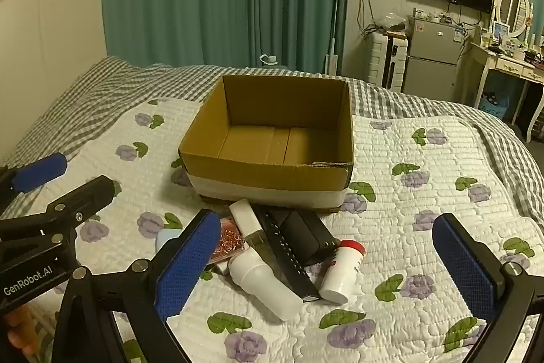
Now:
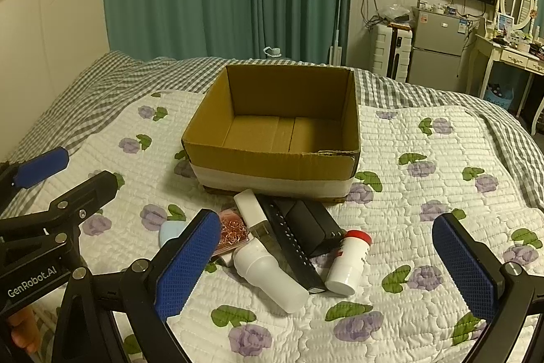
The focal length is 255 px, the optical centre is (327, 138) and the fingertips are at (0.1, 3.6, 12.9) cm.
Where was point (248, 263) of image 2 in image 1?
[243, 271]
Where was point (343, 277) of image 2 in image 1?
[336, 286]
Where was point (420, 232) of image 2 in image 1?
[412, 241]
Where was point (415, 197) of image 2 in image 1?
[408, 207]
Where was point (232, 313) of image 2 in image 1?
[228, 320]
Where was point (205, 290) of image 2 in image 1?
[201, 297]
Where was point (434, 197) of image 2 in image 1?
[427, 207]
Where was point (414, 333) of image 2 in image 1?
[406, 340]
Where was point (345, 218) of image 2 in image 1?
[338, 228]
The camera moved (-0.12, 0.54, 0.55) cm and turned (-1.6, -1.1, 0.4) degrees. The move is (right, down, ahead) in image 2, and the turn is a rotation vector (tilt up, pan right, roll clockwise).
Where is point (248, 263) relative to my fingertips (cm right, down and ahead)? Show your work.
Same point in image 1: (243, 271)
Lens distortion: too large to triangulate
Estimated depth ≈ 23.8 cm
Right of the camera ≈ -8.4 cm
Down from the camera ≈ 13.2 cm
From the fingertips = (right, down, depth) − fingertips = (-8.4, 13.2, 23.8) − (0.1, 3.6, 12.9) = (-8.5, 9.6, 10.9) cm
Would closing now pinch that exact spot? no
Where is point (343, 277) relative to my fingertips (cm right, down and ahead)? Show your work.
Same point in image 1: (336, 286)
Lens distortion: too large to triangulate
Estimated depth ≈ 23.5 cm
Right of the camera ≈ 1.6 cm
Down from the camera ≈ 14.3 cm
From the fingertips = (right, down, depth) − fingertips = (1.6, 14.3, 23.5) − (0.1, 3.6, 12.9) = (1.5, 10.7, 10.6) cm
Would closing now pinch that exact spot? no
